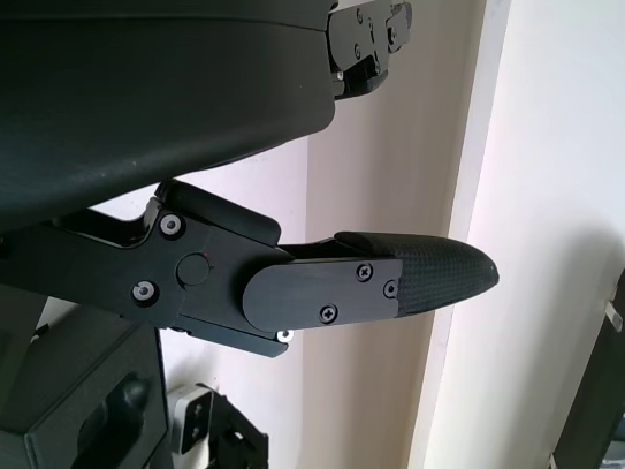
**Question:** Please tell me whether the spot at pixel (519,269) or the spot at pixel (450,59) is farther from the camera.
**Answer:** The spot at pixel (519,269).

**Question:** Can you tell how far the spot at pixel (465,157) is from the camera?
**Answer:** 0.611 m.

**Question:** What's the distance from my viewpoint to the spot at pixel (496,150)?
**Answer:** 0.648 m.

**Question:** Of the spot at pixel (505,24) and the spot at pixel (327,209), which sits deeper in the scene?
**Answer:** The spot at pixel (327,209).

